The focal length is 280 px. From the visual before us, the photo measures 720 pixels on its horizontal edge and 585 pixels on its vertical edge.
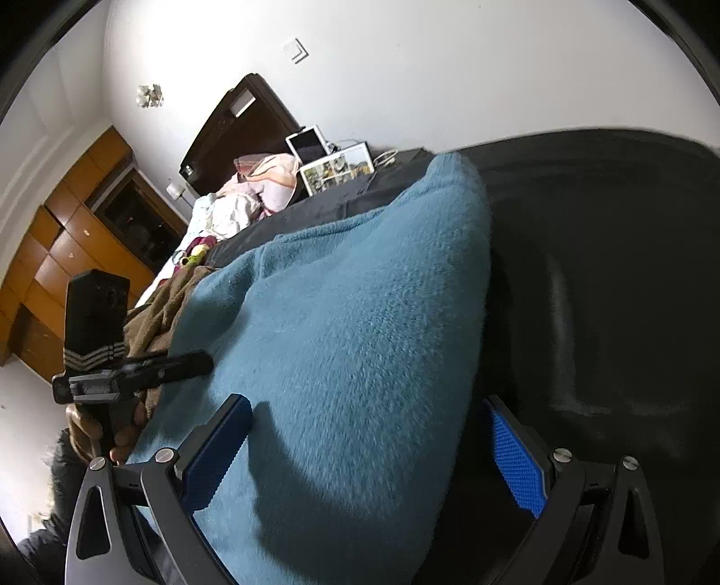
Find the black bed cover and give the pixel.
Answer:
[607, 269]

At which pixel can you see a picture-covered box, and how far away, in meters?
(337, 168), 0.743 meters

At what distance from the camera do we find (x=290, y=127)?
96.0 cm

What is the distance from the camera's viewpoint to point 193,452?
6.7 cm

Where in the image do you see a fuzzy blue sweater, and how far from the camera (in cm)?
(342, 324), 10.8 cm

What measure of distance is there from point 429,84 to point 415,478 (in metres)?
0.905

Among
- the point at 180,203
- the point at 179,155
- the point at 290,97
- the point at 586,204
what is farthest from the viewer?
the point at 180,203

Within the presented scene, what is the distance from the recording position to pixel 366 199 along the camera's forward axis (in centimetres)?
30.6

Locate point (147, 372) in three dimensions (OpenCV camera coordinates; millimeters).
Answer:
(-147, 36, 144)

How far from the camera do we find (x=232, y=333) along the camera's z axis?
19.5cm

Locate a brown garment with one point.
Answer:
[158,311]

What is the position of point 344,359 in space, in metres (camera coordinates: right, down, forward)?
(-0.007, 0.014, 0.097)

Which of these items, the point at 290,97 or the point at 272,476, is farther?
the point at 290,97

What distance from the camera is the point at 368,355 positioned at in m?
0.094

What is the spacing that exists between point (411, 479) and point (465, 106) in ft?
2.889

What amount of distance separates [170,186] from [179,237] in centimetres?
154.6

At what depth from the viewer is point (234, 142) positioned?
1.193 metres

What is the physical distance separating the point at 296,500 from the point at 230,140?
5.608ft

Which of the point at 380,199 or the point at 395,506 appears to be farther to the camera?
the point at 380,199

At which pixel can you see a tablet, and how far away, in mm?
[308,143], 815 mm

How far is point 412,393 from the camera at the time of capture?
0.084m

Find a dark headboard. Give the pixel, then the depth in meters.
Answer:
[233,130], 1.098 meters

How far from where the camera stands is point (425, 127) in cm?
72.6
